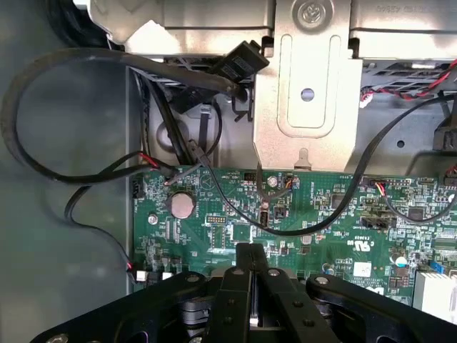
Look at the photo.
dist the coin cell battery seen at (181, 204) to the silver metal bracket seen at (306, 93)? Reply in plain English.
The estimated distance from the silver metal bracket seen at (306, 93) to the coin cell battery seen at (181, 204) is 0.133 meters.
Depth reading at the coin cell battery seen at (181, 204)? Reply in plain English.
Measured from the camera, the coin cell battery seen at (181, 204) is 0.222 meters away.
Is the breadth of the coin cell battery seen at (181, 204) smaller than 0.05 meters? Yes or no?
Yes
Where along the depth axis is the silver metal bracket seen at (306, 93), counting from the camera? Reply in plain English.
The estimated depth of the silver metal bracket seen at (306, 93) from the camera is 0.129 meters.
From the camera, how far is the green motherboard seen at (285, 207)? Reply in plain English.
Relative to the camera, the green motherboard seen at (285, 207) sits at a depth of 0.221 meters.
